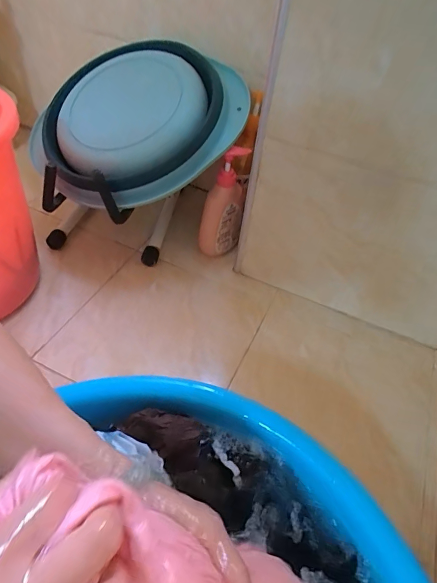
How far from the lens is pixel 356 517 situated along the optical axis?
0.340m

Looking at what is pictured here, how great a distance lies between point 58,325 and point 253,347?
33.8 centimetres

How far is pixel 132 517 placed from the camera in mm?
201

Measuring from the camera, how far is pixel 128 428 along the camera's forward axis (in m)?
0.367

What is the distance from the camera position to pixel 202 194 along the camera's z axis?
93.7 cm

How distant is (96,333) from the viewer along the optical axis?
626 mm

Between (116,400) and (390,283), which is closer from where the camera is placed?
(116,400)

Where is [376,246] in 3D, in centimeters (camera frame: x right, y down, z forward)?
(25.1, -7.2, 59.7)

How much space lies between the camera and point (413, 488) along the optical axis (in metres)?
0.513

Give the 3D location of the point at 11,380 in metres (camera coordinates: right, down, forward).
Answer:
(-0.144, 0.062, 0.262)

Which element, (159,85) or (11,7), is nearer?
(159,85)

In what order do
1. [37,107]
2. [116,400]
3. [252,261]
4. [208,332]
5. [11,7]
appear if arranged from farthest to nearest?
[37,107] → [11,7] → [252,261] → [208,332] → [116,400]

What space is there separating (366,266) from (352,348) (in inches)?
5.73

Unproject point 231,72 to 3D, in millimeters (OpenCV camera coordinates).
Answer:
(24, -385, 658)

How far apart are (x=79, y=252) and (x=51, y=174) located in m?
0.206

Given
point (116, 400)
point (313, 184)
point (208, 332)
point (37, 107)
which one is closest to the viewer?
point (116, 400)

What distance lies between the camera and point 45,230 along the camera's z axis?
816 mm

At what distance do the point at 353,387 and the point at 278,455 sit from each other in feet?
0.935

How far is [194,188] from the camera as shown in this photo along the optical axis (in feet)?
3.108

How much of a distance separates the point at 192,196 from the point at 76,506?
2.776 ft

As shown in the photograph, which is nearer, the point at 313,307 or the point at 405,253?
the point at 405,253

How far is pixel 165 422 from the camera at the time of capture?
1.164 feet

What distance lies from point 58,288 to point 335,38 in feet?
1.969
